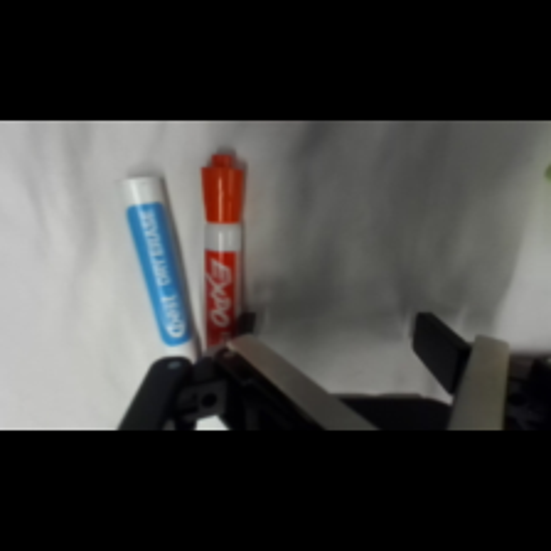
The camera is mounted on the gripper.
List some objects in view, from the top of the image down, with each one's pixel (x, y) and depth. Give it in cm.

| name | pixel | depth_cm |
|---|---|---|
| red dry erase marker | [222, 183] | 12.1 |
| blue dry erase marker | [148, 217] | 12.3 |

